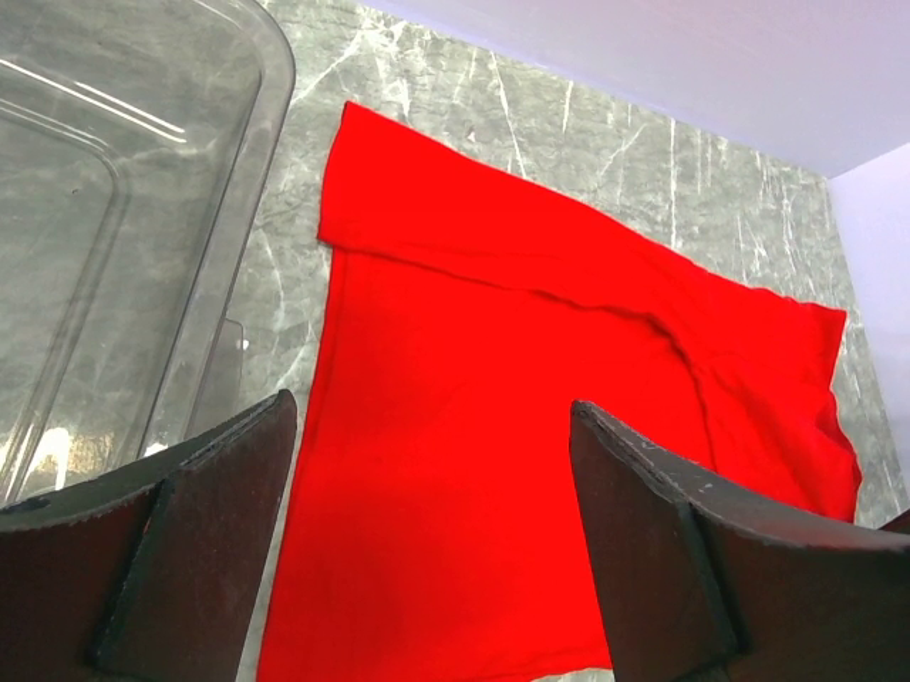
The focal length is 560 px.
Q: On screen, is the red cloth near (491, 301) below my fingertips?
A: No.
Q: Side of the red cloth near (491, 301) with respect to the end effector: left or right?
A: Right, no doubt.
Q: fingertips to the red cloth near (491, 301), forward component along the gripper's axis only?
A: 20.9 centimetres ahead.
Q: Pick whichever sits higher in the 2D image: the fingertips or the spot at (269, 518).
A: In the 2D image, the fingertips appear higher than the spot at (269, 518).
